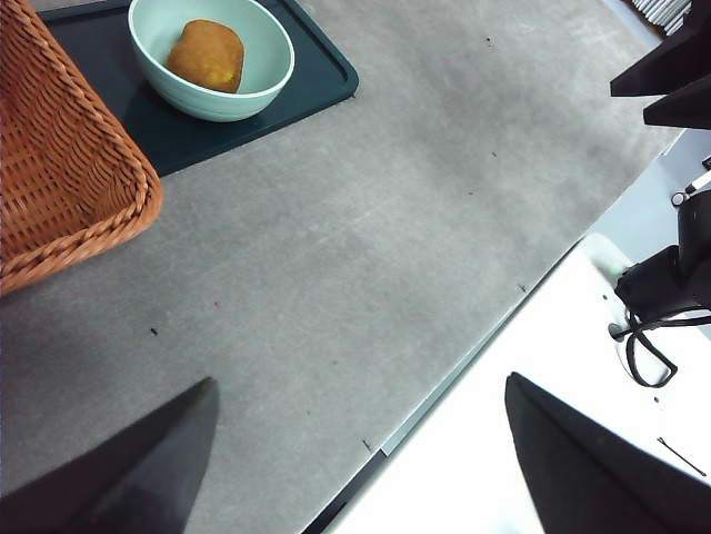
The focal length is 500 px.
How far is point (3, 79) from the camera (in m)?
0.335
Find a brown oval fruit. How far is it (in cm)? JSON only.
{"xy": [206, 58], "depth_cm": 38.0}
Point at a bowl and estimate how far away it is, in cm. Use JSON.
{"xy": [157, 21], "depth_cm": 40.2}
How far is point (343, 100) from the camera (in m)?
0.490
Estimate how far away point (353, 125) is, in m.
0.480
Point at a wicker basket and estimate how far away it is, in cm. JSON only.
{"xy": [80, 186], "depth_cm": 32.3}
